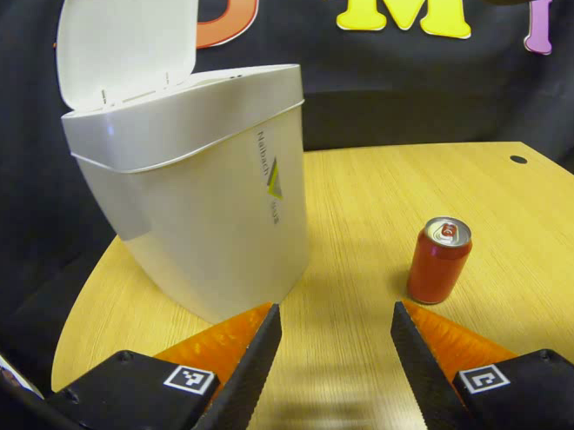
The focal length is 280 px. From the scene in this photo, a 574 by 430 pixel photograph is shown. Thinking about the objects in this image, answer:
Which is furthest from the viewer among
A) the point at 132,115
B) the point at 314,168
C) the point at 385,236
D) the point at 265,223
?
the point at 314,168

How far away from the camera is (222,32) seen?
44.3 cm

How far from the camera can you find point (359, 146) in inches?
25.51

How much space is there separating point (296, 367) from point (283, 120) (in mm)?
274

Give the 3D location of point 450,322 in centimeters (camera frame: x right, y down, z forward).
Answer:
(7.4, 6.1, 10.6)

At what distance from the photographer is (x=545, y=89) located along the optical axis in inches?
18.30

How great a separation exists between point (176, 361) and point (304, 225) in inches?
10.15

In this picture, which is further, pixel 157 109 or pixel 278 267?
pixel 278 267

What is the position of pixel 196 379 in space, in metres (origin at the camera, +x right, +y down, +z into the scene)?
(-0.033, 0.062, 0.074)

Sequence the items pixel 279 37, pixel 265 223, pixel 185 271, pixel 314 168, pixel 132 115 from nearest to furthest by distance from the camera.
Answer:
1. pixel 132 115
2. pixel 185 271
3. pixel 265 223
4. pixel 279 37
5. pixel 314 168

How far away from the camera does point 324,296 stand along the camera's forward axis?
0.329 meters

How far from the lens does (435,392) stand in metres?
0.069

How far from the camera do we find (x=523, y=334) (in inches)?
8.05

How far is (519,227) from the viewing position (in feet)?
1.127

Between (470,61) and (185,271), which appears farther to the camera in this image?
(470,61)

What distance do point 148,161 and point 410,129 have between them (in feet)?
2.062

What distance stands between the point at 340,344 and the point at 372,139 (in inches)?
21.12

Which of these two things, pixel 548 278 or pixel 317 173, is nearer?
pixel 548 278

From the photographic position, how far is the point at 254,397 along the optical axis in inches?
3.65

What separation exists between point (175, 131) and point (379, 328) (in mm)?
289

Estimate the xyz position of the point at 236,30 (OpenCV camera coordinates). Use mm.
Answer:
(-127, -415, 443)

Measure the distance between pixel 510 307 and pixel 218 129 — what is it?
37.3 centimetres

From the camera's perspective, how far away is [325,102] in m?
0.558
